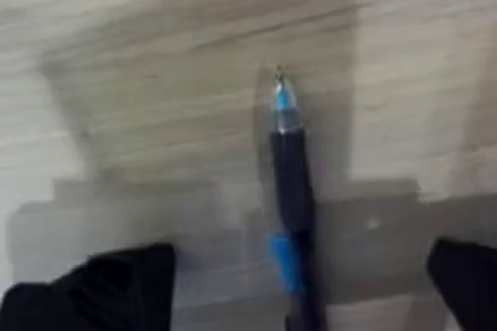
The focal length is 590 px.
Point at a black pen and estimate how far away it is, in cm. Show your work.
Position in the image: (294, 192)
Edge pixels: (274, 251), (314, 246)
Span in the image = √((314 − 274)² + (251 − 246)²) = 40 px
Actual span ≈ 1.4 cm
Depth = focal length × actual span ÷ span in the image = 590 × 1.4 ÷ 40 = 20.6 cm
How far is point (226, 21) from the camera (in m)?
0.18
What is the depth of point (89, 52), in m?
0.18
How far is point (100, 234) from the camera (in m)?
0.20
